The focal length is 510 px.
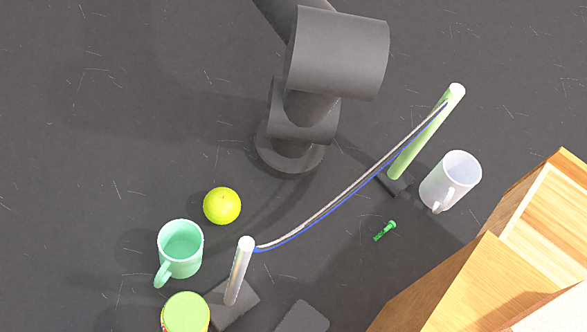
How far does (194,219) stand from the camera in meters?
0.899

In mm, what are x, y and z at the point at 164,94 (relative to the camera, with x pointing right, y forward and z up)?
(-259, 1014, 144)

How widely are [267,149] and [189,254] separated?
241 mm

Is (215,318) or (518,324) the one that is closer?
(518,324)

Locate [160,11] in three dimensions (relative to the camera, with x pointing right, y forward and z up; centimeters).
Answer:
(-29.3, 111.8, 34.2)

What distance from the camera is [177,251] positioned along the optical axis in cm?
86.1

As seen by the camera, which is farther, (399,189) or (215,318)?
(399,189)

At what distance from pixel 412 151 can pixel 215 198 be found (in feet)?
1.175

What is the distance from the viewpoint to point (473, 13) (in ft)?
4.310

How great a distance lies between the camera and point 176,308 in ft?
2.277

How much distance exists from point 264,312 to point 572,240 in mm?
498

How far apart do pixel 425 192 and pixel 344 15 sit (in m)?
0.472

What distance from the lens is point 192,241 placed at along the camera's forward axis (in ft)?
2.845

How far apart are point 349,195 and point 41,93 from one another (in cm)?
61.6

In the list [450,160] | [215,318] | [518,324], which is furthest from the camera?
[450,160]

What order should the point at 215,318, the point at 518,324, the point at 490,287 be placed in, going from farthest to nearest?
the point at 215,318 > the point at 490,287 > the point at 518,324

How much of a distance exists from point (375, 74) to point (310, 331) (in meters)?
0.447

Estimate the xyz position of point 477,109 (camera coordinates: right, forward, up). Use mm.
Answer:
(419, 1153, 129)

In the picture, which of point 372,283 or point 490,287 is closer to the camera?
point 490,287

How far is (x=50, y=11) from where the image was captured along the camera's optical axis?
1061mm

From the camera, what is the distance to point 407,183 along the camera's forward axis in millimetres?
1002

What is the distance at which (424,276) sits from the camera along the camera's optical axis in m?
0.744

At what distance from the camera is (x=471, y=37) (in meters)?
1.267
